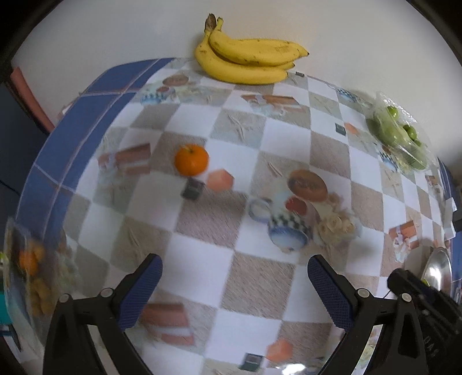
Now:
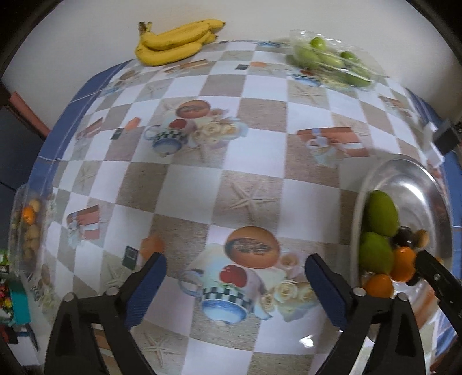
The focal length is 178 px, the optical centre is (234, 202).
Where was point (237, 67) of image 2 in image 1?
[336, 128]
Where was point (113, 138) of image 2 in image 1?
[185, 194]
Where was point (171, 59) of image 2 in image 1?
[247, 81]
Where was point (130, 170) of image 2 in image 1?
[237, 264]
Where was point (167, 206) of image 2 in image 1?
[296, 313]
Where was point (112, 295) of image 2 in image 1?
on the gripper
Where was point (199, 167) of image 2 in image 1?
hidden
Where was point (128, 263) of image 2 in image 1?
[248, 367]
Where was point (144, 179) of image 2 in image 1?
[264, 282]
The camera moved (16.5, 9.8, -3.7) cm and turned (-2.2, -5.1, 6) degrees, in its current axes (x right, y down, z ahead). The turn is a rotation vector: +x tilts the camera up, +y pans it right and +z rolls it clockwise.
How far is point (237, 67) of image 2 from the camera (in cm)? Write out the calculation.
In image 1: (336, 128)
Lens distortion: too large to triangulate
Depth ≈ 25.3 cm
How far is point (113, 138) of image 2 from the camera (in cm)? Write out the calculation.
In image 1: (185, 194)
Lens distortion: too large to triangulate
Depth ≈ 23.2 cm
